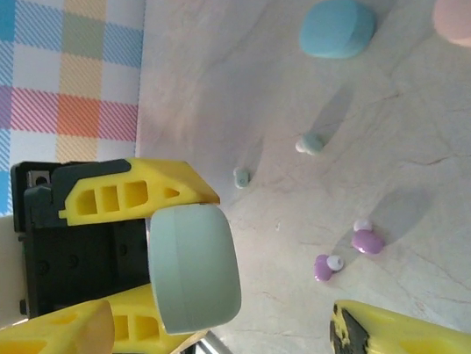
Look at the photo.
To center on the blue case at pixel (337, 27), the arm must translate right.
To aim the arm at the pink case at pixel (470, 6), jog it 127 mm right and 78 mm up.
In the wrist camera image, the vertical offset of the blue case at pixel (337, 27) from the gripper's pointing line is 67 mm up.
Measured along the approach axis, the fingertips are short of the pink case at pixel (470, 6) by 130 mm.
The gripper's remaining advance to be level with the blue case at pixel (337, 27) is 209 mm.
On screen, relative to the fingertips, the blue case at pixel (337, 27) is higher.
